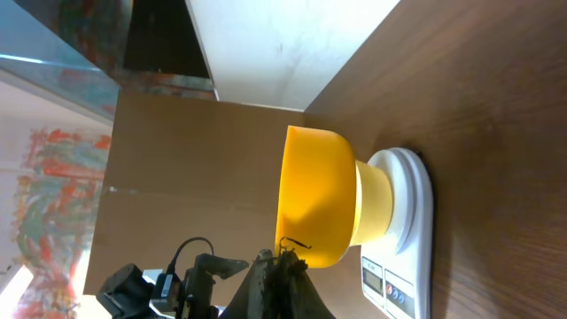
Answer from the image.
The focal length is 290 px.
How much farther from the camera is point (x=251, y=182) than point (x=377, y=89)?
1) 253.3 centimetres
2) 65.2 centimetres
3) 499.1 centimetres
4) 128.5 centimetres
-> 2
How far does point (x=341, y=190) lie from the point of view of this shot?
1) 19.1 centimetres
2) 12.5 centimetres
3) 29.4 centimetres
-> 2
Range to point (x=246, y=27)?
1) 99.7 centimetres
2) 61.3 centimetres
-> 2
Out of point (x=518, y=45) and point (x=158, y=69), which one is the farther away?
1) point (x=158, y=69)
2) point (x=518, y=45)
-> 1
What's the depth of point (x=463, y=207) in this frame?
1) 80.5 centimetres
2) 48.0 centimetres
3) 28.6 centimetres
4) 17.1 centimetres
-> 3
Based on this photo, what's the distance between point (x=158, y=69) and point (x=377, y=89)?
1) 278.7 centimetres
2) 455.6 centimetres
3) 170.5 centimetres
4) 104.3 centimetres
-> 4
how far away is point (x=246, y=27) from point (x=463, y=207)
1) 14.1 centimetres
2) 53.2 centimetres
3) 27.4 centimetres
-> 2
